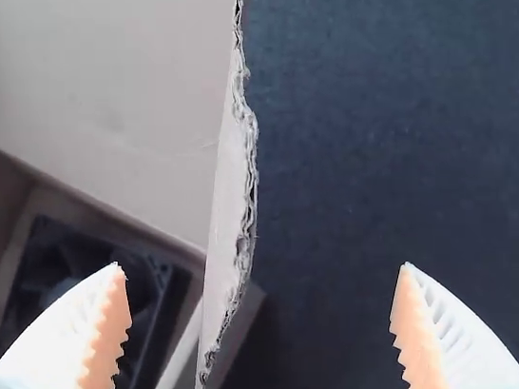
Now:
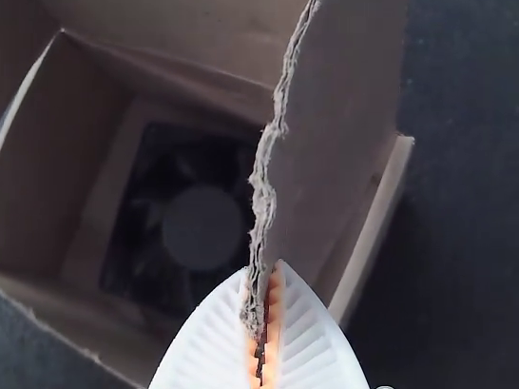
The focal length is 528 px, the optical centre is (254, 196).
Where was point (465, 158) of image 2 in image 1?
[316, 195]
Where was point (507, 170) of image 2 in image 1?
[362, 200]
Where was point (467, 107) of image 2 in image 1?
[315, 146]
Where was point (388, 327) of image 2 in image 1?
[256, 365]
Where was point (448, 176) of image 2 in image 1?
[299, 215]
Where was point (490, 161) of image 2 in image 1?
[342, 194]
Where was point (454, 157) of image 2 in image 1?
[305, 196]
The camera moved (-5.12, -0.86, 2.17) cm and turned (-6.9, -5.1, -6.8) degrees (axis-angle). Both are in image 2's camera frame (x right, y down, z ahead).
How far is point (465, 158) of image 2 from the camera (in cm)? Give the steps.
Same point in image 1: (316, 195)
Lens distortion: too large to triangulate
Depth by eye ≈ 25.8 cm
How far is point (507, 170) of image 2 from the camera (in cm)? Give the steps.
Same point in image 1: (362, 200)
Lens distortion: too large to triangulate
Depth by eye ≈ 25.1 cm
